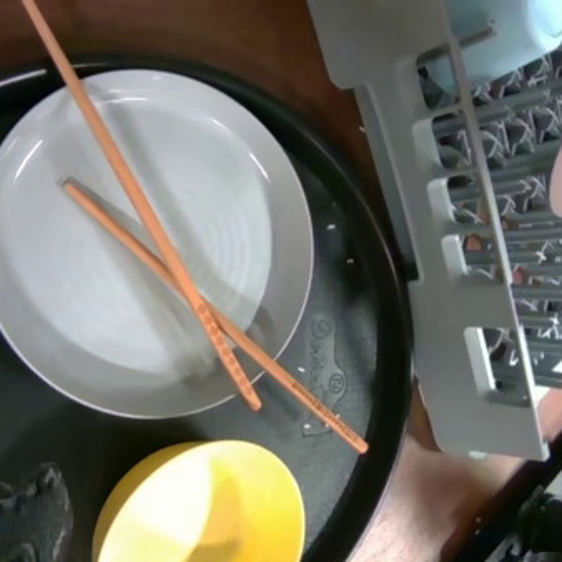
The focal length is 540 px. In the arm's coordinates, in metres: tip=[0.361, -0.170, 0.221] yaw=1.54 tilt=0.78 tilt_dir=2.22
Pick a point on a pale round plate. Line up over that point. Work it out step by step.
Pale round plate: at (102, 330)
Going straight down, the gripper lands at: (63, 365)
Offset right in the picture ≈ 0.021 m
Offset up in the picture ≈ 0.017 m
Picture right, in the arm's axes = (cos(yaw), sin(yaw)) = (cos(1.54), sin(1.54)) = (0.031, 1.000)
Picture up, in the arm's axes = (-sin(yaw), cos(yaw)) = (-1.000, 0.031)
Move = offset right × picture right + offset up × picture up = 0.021 × (0.031, 1.000) + 0.017 × (-1.000, 0.031) = (-0.016, 0.022) m
New position = tip + move = (0.361, -0.170) + (-0.016, 0.022) = (0.345, -0.148) m
Length of the move = √((-0.016)² + 0.022²) = 0.027 m
Already lined up (within 0.02 m)? 0.027 ≥ 0.02, so no
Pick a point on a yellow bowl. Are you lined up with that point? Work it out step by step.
Yellow bowl: at (197, 539)
Going straight down, the gripper lands at: (63, 365)
Offset right in the picture ≈ 0.079 m
Offset up in the picture ≈ -0.113 m
Picture right, in the arm's axes = (cos(yaw), sin(yaw)) = (cos(1.54), sin(1.54)) = (0.031, 1.000)
Picture up, in the arm's axes = (-sin(yaw), cos(yaw)) = (-1.000, 0.031)
Move = offset right × picture right + offset up × picture up = 0.079 × (0.031, 1.000) + (-0.113) × (-1.000, 0.031) = (0.115, 0.075) m
New position = tip + move = (0.361, -0.170) + (0.115, 0.075) = (0.476, -0.095) m
Length of the move = √(0.115² + 0.075²) = 0.137 m
Lined up (within 0.02 m)? 0.137 ≥ 0.02, so no
